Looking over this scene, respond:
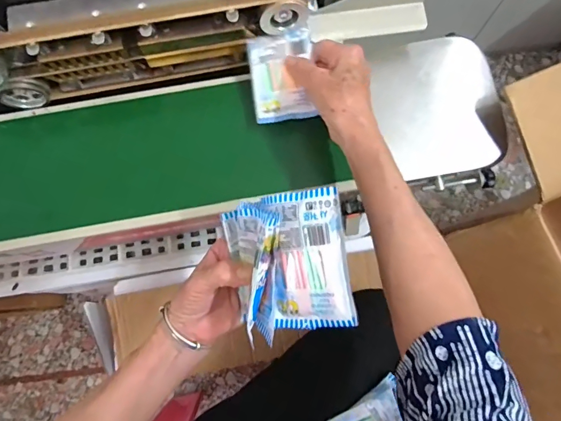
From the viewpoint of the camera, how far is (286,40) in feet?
1.356

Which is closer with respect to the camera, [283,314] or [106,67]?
[283,314]

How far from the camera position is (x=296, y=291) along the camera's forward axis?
0.308m

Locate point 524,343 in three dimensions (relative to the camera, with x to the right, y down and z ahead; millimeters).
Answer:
(268, 146, 439)

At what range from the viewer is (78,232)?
0.424 m

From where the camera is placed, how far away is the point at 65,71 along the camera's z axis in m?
0.415

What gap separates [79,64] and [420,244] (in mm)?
368

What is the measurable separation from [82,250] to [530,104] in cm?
57.3

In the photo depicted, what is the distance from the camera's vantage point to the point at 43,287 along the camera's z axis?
0.563 meters

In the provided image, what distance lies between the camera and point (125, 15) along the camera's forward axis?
37.4cm

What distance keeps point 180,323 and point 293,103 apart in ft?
0.796

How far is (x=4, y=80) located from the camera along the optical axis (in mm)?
400

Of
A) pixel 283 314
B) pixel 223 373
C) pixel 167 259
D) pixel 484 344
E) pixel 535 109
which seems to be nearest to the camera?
pixel 484 344

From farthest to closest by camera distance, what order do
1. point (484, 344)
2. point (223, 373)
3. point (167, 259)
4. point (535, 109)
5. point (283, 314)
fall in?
point (223, 373), point (167, 259), point (535, 109), point (283, 314), point (484, 344)

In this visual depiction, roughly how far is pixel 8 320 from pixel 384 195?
86.0cm

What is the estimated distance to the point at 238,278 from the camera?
328mm

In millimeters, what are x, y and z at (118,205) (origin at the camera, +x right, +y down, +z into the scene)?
(-276, -9, 684)

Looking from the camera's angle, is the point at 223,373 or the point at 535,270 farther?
the point at 223,373

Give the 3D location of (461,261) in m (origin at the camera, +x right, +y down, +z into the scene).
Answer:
(0.212, 0.060, 0.468)

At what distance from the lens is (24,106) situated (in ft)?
1.451

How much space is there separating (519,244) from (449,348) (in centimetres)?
21.5

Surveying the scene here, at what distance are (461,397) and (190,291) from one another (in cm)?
21.8

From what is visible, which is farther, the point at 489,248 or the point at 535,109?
the point at 489,248
